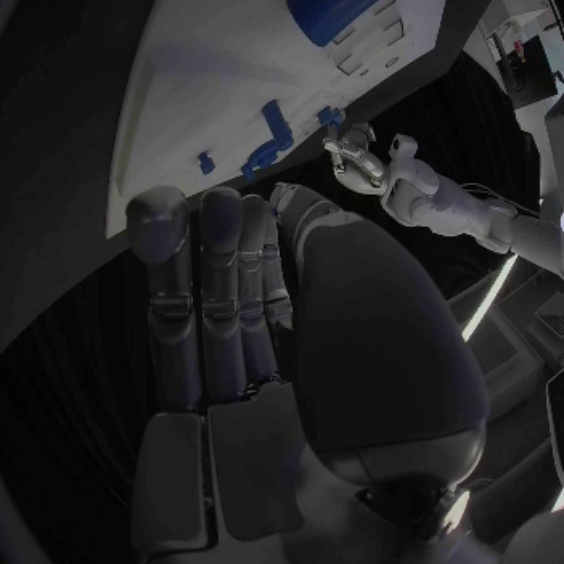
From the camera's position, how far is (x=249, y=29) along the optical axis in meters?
0.089

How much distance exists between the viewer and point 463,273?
111.1 centimetres

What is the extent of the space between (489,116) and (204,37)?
169.5cm

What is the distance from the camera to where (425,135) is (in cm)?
90.9

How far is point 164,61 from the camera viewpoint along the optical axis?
0.075m

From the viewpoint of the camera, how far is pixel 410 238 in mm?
1083

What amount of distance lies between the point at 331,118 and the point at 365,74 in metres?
0.073

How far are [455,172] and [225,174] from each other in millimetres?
1333

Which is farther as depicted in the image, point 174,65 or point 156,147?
point 156,147

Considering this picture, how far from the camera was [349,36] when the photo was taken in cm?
11.3

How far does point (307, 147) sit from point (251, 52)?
43.6 centimetres

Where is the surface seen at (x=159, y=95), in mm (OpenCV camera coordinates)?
(-67, -74, 87)

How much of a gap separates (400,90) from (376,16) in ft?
1.554

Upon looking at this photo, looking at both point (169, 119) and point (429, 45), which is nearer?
point (169, 119)

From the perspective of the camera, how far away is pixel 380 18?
0.320 ft

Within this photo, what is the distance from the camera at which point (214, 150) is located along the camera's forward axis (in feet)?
0.608

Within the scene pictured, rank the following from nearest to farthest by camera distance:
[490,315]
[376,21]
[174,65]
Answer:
[174,65] → [376,21] → [490,315]

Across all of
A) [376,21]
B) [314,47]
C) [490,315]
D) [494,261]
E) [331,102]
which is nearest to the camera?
[376,21]

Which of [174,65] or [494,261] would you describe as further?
[494,261]

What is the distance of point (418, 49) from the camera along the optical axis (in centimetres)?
19.5

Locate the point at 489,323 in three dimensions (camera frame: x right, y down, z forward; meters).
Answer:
(2.216, 0.447, 1.640)

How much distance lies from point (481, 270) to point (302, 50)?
162.0 cm

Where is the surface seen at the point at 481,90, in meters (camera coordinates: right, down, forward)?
(1.258, -0.975, 0.759)
